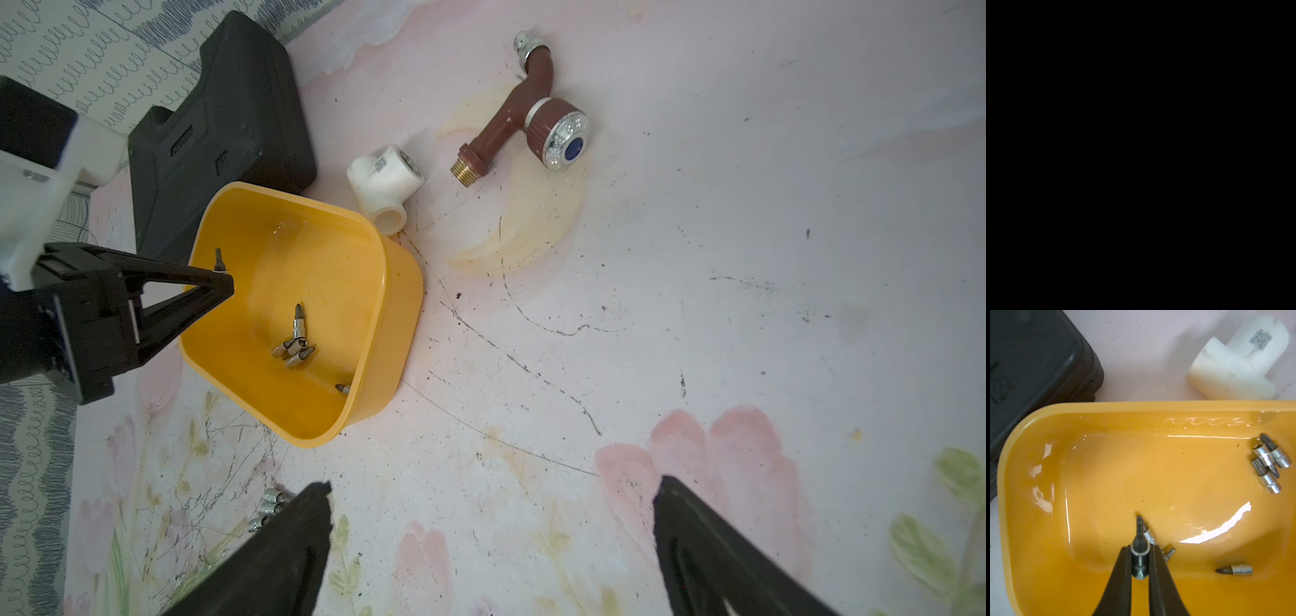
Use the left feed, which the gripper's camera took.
Still short of the white pipe tee near x=386, y=183 after the jaws advance 0.44 m straight ahead? Answer yes or no. Answer: No
Still short of the brown tap near x=533, y=123 after the jaws advance 0.5 m straight ahead? Answer yes or no. Answer: No
Looking at the image, is the brown tap near x=533, y=123 situated on the gripper's left or right? Answer: Right
How far across, left or right, is the white pipe tee near x=386, y=183 from the jaws? Answer: 0.085 m to the left
To have my jaws aim straight at the brown tap near x=533, y=123, which way in my camera view: up or down? Answer: Up
in the cam frame, jaws up or down toward the white pipe tee near x=386, y=183 Answer: Up
